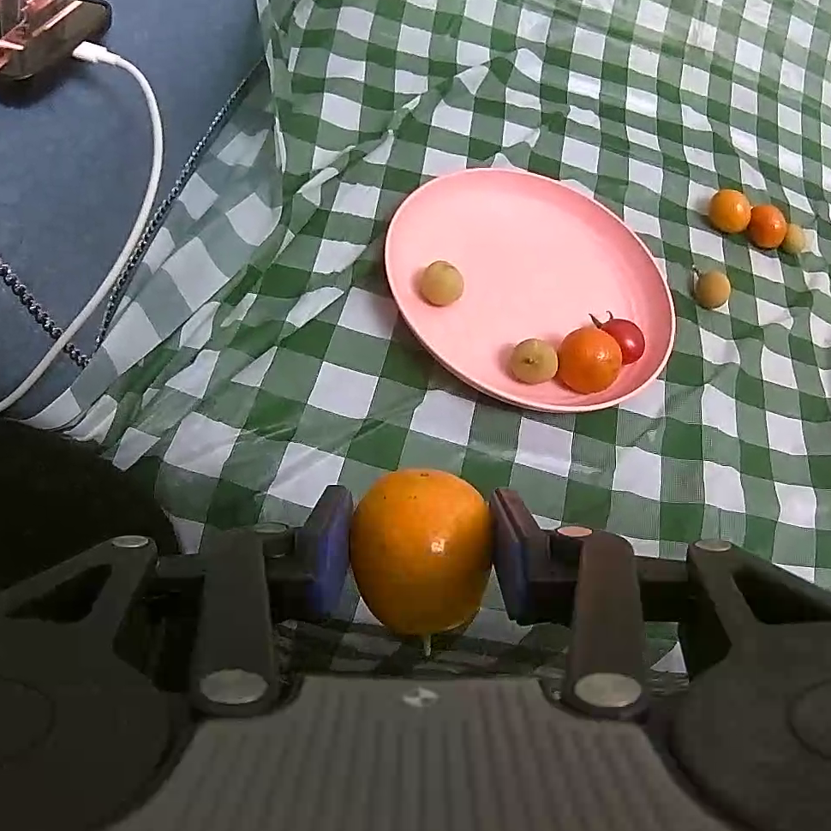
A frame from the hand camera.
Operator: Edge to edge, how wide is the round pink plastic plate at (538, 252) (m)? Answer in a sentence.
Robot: From the image, the width of the round pink plastic plate at (538, 252) is estimated at 0.195 metres.
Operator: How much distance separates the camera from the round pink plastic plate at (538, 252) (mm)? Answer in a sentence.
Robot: Along the camera's viewing axis, the round pink plastic plate at (538, 252) is 436 millimetres out.
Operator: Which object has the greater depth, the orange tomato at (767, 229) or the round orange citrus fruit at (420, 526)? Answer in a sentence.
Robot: Given the orange tomato at (767, 229) and the round orange citrus fruit at (420, 526), the farther one from the lens is the orange tomato.
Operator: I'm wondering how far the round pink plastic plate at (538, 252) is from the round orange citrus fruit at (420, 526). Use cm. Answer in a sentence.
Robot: distance from the round orange citrus fruit at (420, 526) to the round pink plastic plate at (538, 252) is roughly 33.8 centimetres
